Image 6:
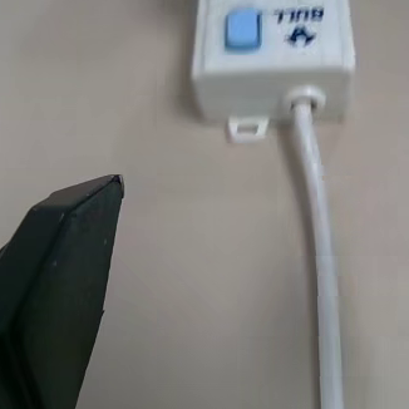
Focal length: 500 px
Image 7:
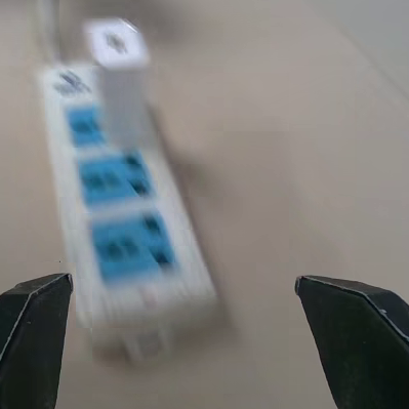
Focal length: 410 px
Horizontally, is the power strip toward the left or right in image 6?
right
